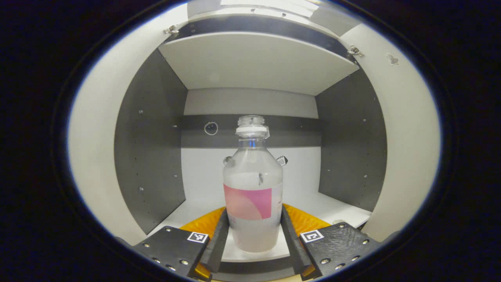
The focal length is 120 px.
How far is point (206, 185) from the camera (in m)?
0.371
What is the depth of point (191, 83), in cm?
35.9
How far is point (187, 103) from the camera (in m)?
0.389
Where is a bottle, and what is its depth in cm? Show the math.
Location: (253, 171)
Edge pixels: (223, 183), (282, 183)
Apparent size = 282 - 223 = 59 px
Real size ≈ 5.4 cm
Distance = focal length · real size / apparent size = 120 · 5.4 / 59 = 11.0 cm
